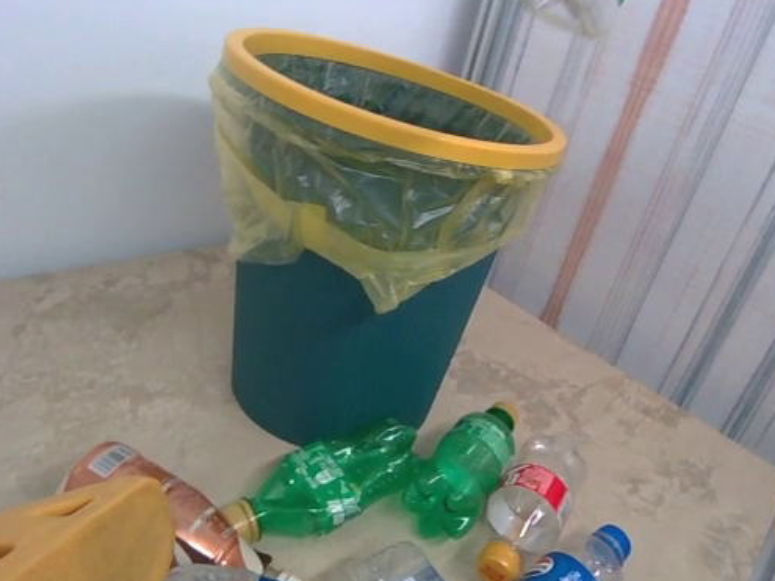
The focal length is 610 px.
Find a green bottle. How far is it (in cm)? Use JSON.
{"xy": [446, 494], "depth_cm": 46.1}
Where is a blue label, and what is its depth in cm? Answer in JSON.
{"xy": [558, 575], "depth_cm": 41.5}
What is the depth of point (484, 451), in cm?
50.3
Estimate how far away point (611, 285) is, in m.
0.872
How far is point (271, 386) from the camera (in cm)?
51.1
